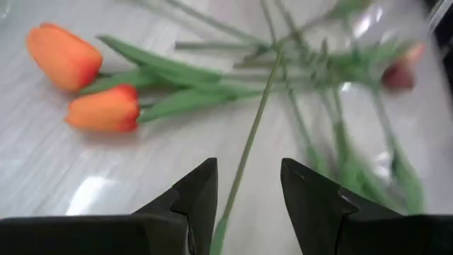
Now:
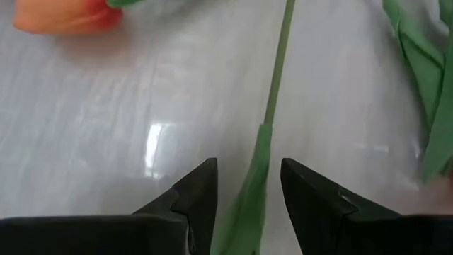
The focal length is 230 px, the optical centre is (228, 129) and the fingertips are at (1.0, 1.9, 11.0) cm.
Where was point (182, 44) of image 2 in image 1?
[172, 142]
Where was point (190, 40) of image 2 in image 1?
[177, 141]
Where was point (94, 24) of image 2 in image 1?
[121, 128]
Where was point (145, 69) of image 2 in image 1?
[142, 157]
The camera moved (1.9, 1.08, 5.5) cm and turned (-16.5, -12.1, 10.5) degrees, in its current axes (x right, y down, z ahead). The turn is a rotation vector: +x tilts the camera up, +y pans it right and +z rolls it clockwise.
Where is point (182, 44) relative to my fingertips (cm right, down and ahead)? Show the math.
Same point in image 1: (172, 142)
Lens distortion: small
With the camera's turn undone = (172, 142) rotated by (16.5, 12.1, -10.5) degrees = (218, 81)
Parallax in y = 81 - 44 = 37 px
Pixels from centre = 81 - 129 = -48 px
Depth = (focal length × move down - pixels from centre × move ahead) / parallax = (230 × 1.08 - (-48) × 5.5) / 37 = (248.4 - (-264)) / 37 = 512.4 / 37 = 13.8 cm
Right of the camera = (x - centre x) × depth / focal length = (182 - 228) × 13.8 / 230 = -2.8 cm
Down from the camera = (y - centre y) × depth / focal length = (44 - 129) × 13.8 / 230 = -5.1 cm
From the fingertips = (right, down, depth) - fingertips = (-2.8, -5.1, 13.8) - (1.0, 1.9, 11.0) = (-3.8, -7.0, 2.8) cm
Between the fingers? no
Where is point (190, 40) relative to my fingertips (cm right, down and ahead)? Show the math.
Same point in image 1: (177, 141)
Lens distortion: small
With the camera's turn undone = (177, 141) rotated by (16.5, 12.1, -10.5) degrees = (223, 79)
Parallax in y = 79 - 40 = 39 px
Pixels from centre = 79 - 129 = -50 px
Depth = (focal length × move down - pixels from centre × move ahead) / parallax = (230 × 1.08 - (-50) × 5.5) / 39 = (248.4 - (-275)) / 39 = 523.4 / 39 = 13.4 cm
Right of the camera = (x - centre x) × depth / focal length = (190 - 228) × 13.4 / 230 = -2.2 cm
Down from the camera = (y - centre y) × depth / focal length = (40 - 129) × 13.4 / 230 = -5.2 cm
From the fingertips = (right, down, depth) - fingertips = (-2.2, -5.2, 13.4) - (1.0, 1.9, 11.0) = (-3.2, -7.1, 2.4) cm
Between the fingers? no
